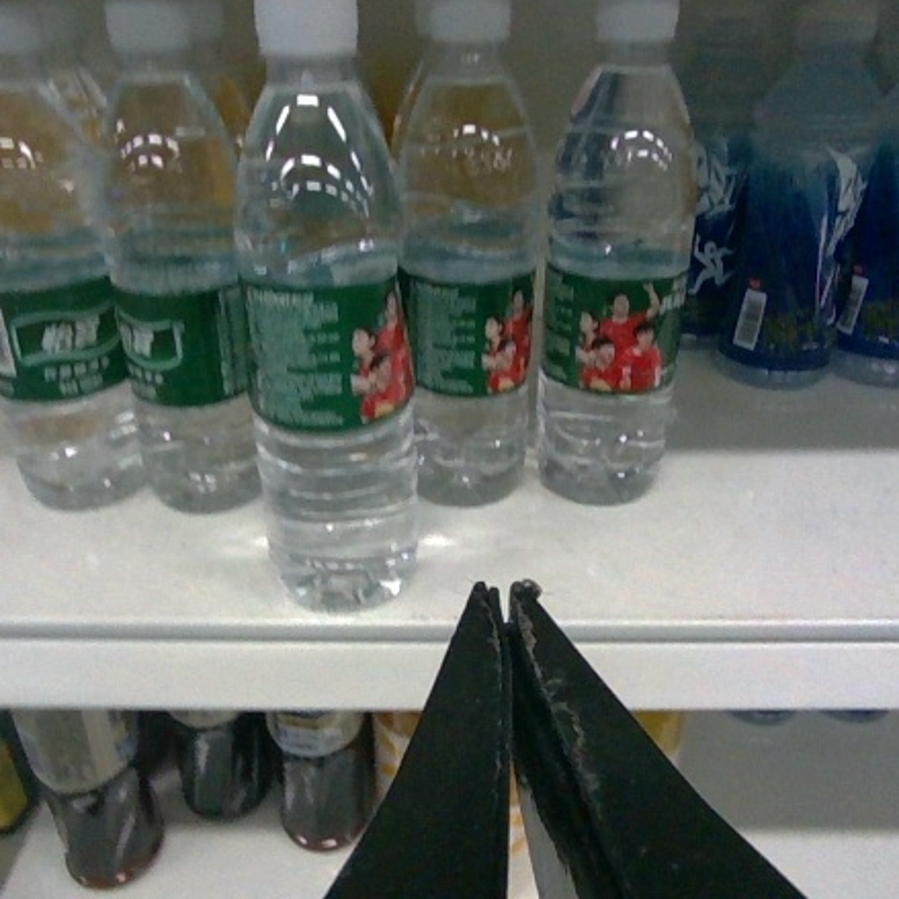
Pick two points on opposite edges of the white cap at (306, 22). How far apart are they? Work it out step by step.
Actual size ≈ 3.1 cm
Endpoints: (257, 22), (357, 22)
Size in the image = 357 - 257 = 100 px
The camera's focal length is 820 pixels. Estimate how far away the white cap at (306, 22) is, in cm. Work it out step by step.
Distance from the camera = focal length × actual size / size in the image = 820 × 3.1 / 100 = 25.4 cm
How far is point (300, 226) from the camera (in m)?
0.27
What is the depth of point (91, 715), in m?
0.47
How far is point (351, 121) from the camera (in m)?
0.26
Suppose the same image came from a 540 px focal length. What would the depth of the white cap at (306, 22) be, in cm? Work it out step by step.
Distance from the camera = focal length × actual size / size in the image = 540 × 3.1 / 100 = 16.7 cm
